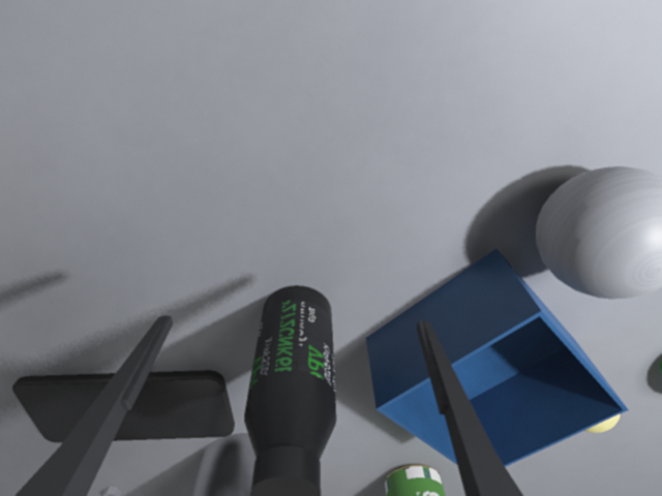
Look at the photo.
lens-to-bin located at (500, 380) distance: 306 mm
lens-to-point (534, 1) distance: 176 mm
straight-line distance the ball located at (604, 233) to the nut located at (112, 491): 446 mm
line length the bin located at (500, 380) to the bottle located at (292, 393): 194 mm
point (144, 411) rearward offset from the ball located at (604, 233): 129 mm
